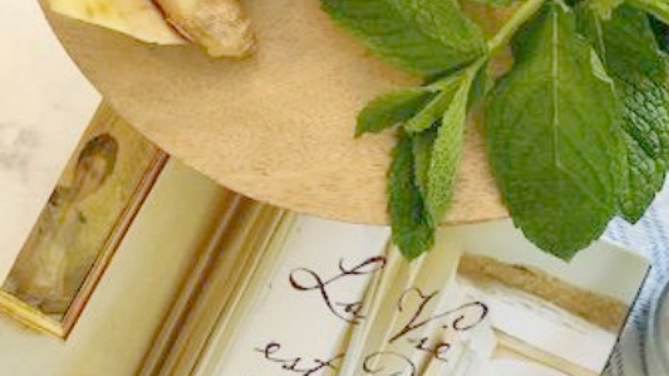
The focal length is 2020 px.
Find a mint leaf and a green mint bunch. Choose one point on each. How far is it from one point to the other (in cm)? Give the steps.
Mint leaf: pixel (557, 136), depth: about 57.4 cm
Green mint bunch: pixel (533, 54), depth: about 58.1 cm
Difference in the image plane: about 2.4 cm
Depth difference = 58.1 - 57.4 = 0.7 cm
Distance = sqrt(difference in the image plane^2 + depth difference^2) = sqrt(2.4^2 + 0.7^2) = 2.5 cm
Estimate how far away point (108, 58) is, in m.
0.609
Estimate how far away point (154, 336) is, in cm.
70.0
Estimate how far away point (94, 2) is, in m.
0.589
